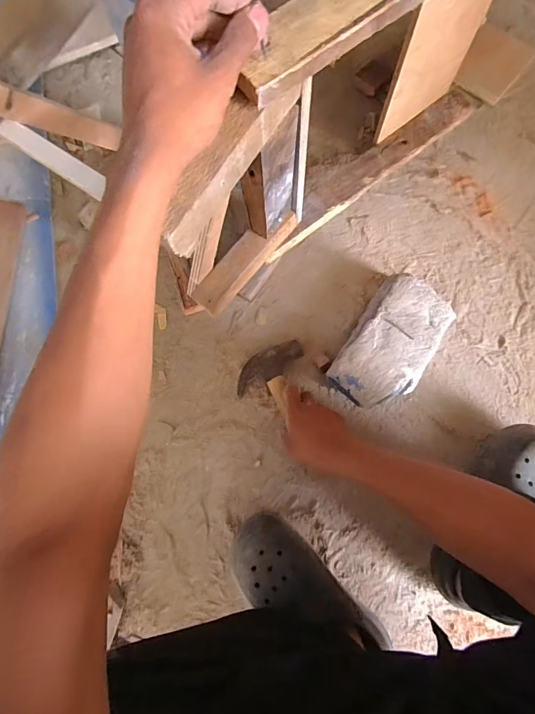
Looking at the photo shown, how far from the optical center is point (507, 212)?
2.136ft

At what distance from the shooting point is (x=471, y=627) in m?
0.550

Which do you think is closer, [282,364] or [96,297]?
[96,297]

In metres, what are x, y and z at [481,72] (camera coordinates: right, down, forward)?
(0.388, -0.516, 0.685)

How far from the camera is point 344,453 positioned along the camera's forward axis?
445 mm

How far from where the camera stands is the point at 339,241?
652 millimetres

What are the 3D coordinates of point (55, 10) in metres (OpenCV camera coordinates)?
(-0.204, -0.334, 0.364)

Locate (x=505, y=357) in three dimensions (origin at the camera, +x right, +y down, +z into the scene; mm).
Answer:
(390, 2, 619)

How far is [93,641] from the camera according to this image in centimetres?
19.1

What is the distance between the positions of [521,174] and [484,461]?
1.681 feet

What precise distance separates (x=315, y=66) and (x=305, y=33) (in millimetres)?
23

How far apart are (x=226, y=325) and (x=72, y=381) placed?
0.428 meters

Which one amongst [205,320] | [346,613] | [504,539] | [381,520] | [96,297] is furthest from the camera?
[205,320]

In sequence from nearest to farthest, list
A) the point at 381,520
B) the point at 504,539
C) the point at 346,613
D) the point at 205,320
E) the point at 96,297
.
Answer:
the point at 96,297 < the point at 504,539 < the point at 346,613 < the point at 381,520 < the point at 205,320

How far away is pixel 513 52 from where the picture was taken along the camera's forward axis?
2.187 ft

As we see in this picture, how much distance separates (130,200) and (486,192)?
659 millimetres

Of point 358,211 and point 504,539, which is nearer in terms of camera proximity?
point 504,539

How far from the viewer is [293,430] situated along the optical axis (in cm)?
50.9

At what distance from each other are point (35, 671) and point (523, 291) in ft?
2.469

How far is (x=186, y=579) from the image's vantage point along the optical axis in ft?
1.868

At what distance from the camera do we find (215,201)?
333mm

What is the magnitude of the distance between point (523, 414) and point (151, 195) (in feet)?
2.079
